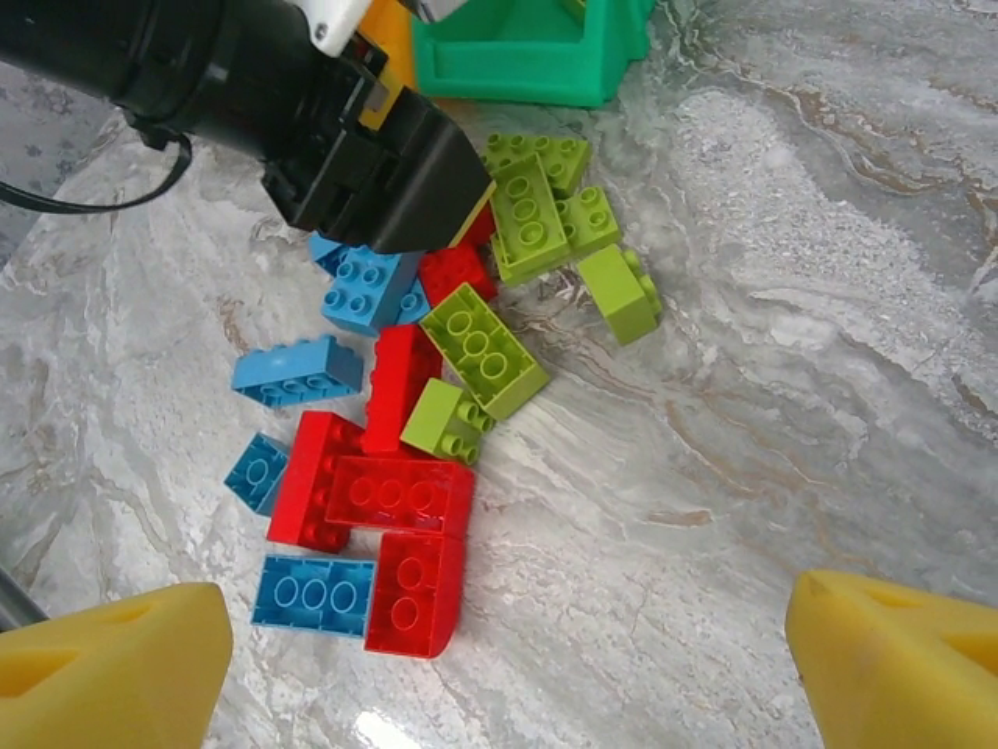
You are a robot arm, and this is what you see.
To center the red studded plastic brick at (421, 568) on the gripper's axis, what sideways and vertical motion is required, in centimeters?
left by 3 centimetres; down by 11 centimetres
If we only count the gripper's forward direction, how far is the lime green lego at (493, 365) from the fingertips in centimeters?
approx. 19 centimetres
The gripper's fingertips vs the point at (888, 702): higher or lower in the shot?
higher
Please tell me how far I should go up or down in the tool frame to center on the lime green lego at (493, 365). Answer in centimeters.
down by 5 centimetres
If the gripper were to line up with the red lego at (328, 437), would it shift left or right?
left
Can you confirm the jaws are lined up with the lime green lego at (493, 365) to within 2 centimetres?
no
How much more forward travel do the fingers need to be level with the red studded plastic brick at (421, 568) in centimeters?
approx. 13 centimetres
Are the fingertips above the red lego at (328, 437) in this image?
no
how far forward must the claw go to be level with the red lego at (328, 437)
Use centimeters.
approx. 18 centimetres
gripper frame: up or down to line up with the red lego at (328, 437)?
down
